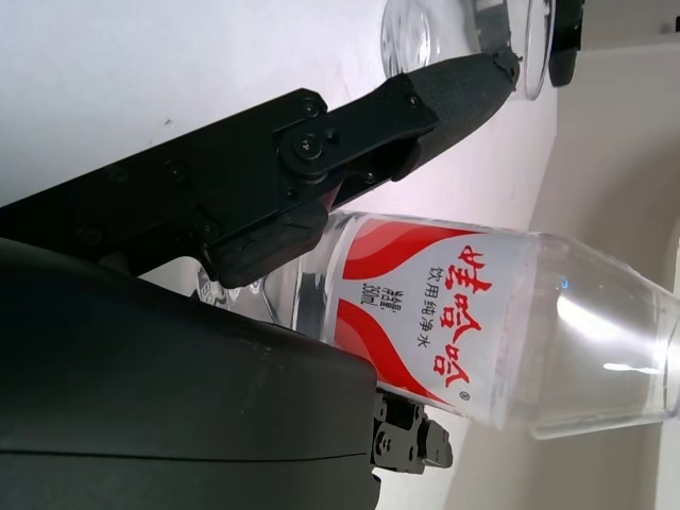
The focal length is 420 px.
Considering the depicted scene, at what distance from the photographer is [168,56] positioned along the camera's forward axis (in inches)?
5.24

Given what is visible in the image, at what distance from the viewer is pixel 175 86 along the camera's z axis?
0.448 ft

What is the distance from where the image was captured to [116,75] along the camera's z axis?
0.121 m

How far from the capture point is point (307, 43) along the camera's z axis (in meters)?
0.186

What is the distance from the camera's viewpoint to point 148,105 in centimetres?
13.0

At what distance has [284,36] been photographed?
0.174 metres

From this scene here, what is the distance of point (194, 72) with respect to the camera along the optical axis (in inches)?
5.57
